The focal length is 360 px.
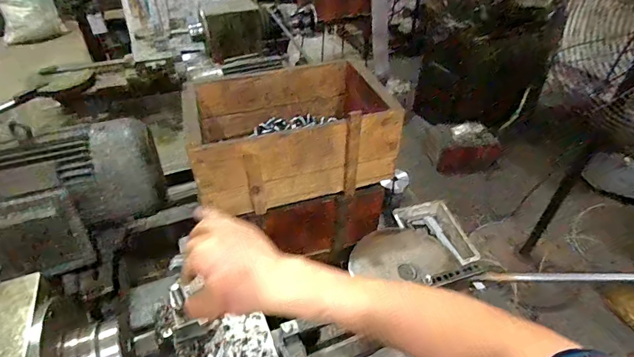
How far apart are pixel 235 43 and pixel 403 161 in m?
1.505

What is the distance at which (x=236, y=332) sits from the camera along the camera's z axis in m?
0.461

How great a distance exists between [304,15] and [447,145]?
1.292 m

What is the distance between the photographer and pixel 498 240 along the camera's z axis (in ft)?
6.008

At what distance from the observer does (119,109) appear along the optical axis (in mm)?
1305

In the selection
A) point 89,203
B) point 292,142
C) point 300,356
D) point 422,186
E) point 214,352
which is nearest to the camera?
point 214,352

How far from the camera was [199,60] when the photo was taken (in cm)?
134.0

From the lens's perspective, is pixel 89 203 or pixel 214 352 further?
pixel 89 203

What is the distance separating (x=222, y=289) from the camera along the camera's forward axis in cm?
32.6

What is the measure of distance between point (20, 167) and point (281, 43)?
0.931m

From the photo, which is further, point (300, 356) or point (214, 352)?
point (300, 356)

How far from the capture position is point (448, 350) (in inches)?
12.46

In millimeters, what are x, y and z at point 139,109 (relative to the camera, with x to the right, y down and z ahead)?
(-640, -250, 1314)

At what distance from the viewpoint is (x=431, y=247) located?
620mm

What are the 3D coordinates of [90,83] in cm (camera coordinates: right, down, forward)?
(-76.6, -32.1, 123.4)

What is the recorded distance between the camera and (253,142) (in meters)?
0.551

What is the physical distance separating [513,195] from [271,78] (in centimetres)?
165.4

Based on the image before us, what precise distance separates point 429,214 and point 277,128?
401 millimetres

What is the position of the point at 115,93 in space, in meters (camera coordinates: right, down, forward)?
(-0.706, -0.296, 1.274)

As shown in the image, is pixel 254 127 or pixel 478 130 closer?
pixel 254 127

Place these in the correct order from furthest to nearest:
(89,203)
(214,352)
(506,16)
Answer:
(506,16) > (89,203) > (214,352)

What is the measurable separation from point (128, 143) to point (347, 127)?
15.42 inches

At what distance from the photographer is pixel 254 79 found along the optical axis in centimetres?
76.3
